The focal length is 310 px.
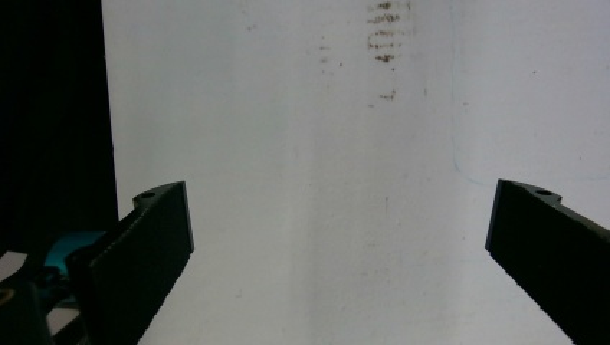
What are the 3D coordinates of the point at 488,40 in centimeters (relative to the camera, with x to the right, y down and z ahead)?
(16.6, -11.9, 27.9)

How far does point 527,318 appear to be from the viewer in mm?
300

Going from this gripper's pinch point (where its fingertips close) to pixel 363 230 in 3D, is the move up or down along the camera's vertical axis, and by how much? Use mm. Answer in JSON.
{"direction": "down", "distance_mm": 44}

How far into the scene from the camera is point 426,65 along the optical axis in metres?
0.277

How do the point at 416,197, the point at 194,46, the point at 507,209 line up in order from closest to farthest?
the point at 507,209 < the point at 194,46 < the point at 416,197

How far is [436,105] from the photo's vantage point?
0.919 ft

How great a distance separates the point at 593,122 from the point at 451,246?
17.6 centimetres

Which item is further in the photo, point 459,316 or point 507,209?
point 459,316

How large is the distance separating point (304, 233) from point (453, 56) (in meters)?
0.208

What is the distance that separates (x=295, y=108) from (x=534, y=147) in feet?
0.738

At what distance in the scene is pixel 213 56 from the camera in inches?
10.45

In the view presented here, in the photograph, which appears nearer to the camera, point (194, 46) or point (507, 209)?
point (507, 209)

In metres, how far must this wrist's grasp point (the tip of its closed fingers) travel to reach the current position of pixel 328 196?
0.169

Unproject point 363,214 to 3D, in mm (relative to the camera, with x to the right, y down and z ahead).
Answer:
(54, 38, 283)

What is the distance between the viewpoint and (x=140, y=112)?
26.6 centimetres

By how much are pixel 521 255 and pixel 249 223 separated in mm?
223

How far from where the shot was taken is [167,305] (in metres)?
0.279

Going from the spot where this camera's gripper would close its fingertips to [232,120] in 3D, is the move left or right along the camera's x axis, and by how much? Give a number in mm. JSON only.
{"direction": "left", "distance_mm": 71}

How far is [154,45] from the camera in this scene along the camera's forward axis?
26.2 centimetres

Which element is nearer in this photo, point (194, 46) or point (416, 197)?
point (194, 46)

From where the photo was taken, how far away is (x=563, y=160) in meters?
0.291

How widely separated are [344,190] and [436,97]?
11.8 cm

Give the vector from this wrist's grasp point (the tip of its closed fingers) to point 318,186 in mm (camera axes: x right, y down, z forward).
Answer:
(4, 3, 167)

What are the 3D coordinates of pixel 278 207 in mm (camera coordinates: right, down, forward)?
(-23, 31, 278)

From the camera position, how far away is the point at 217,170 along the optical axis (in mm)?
273

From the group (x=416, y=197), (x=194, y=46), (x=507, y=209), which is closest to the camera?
(x=507, y=209)
